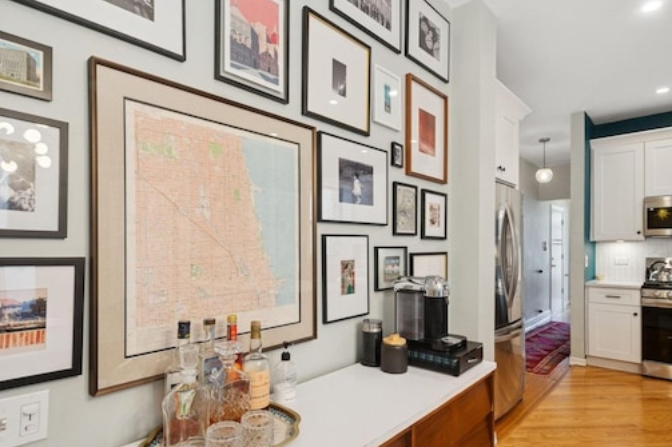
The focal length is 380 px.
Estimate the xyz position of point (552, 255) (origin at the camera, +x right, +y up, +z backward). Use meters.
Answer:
(4.11, -0.62, -7.19)

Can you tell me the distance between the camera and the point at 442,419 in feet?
4.50

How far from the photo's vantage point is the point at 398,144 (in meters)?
2.04

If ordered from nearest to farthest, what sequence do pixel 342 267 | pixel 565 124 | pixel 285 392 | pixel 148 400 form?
1. pixel 148 400
2. pixel 285 392
3. pixel 342 267
4. pixel 565 124

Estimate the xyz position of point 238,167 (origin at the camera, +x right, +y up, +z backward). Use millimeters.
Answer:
(-334, 190, -1317)

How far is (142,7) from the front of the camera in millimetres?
1126

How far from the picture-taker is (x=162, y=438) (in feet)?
3.39

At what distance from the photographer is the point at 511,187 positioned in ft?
9.86

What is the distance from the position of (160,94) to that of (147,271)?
52cm

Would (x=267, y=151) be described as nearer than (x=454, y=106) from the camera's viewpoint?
Yes

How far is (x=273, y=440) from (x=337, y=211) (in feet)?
3.10

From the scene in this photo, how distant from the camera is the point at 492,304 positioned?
2.42m

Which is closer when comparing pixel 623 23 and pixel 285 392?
pixel 285 392

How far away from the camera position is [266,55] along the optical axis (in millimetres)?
1430

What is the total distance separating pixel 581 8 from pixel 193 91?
8.60ft

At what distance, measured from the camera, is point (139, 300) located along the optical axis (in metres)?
1.06

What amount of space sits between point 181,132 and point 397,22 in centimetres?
144

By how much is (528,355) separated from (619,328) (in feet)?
3.31

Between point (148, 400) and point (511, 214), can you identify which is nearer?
point (148, 400)

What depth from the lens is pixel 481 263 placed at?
7.65 feet

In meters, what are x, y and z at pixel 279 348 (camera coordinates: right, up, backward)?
(-0.21, -0.47, -1.41)

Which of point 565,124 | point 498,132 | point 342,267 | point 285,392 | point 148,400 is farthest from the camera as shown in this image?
point 565,124

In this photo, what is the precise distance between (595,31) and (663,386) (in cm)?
328
